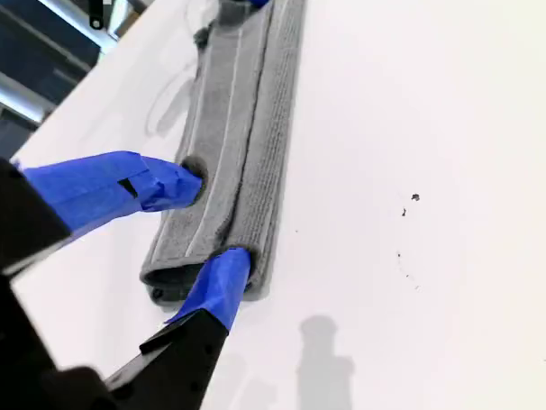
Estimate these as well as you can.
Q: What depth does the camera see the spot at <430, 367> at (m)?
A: 0.140 m
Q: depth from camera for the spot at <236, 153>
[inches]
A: 9.8 in
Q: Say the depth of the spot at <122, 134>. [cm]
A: 41.1 cm
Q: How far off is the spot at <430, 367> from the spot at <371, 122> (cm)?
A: 11.6 cm
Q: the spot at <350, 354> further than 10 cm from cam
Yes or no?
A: Yes
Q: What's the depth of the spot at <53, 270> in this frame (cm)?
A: 37.4 cm
